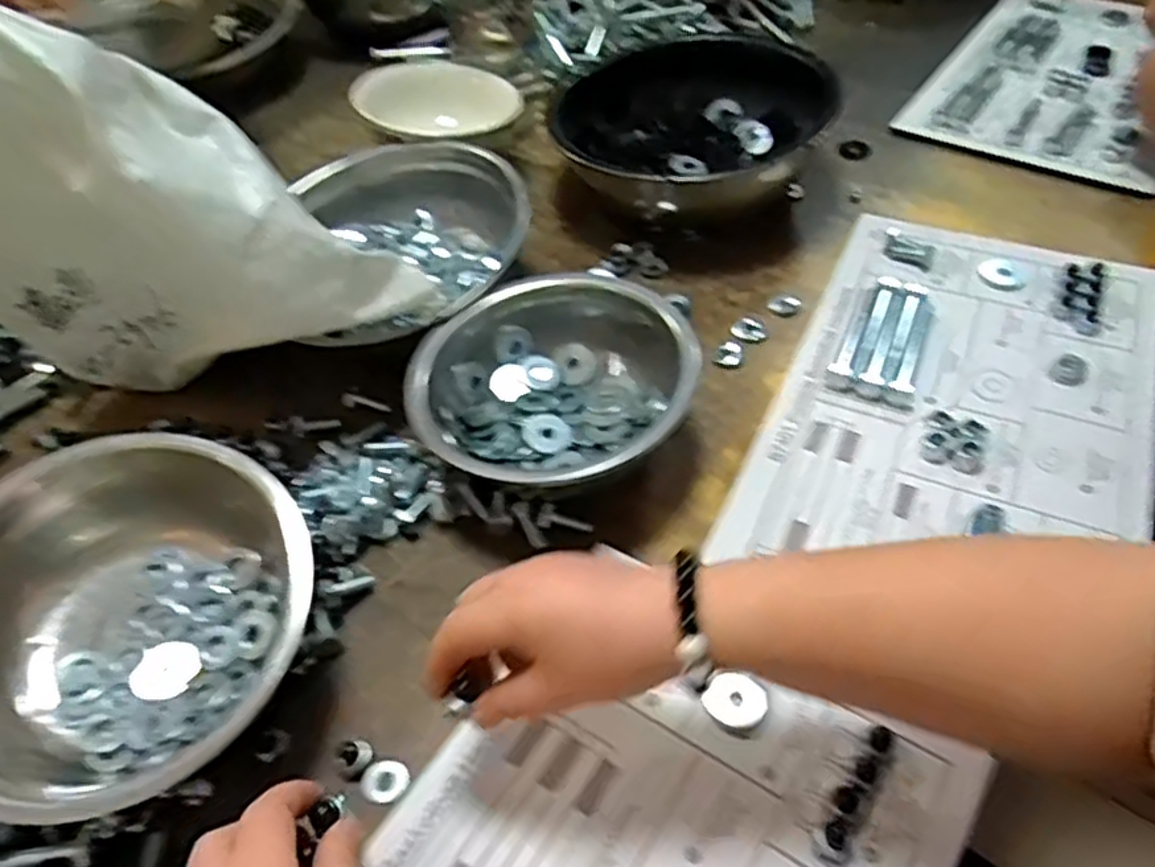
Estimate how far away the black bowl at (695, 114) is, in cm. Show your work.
Edges: (549, 116), (837, 116)
Actual size ≈ 25.0 cm
Apparent size = 837 - 549 = 288 px
Focal length ≈ 820 px
Distance = focal length · actual size / apparent size = 820 · 25.0 / 288 = 71.2 cm
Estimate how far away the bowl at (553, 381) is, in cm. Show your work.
Edges: (403, 381), (697, 381)
Actual size ≈ 18.8 cm
Apparent size = 697 - 403 = 294 px
Distance = focal length · actual size / apparent size = 820 · 18.8 / 294 = 52.4 cm
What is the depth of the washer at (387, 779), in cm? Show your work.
Edges: (359, 782), (410, 782)
Actual size ≈ 2.5 cm
Apparent size = 410 - 359 = 51 px
Distance = focal length · actual size / apparent size = 820 · 2.5 / 51 = 40.2 cm
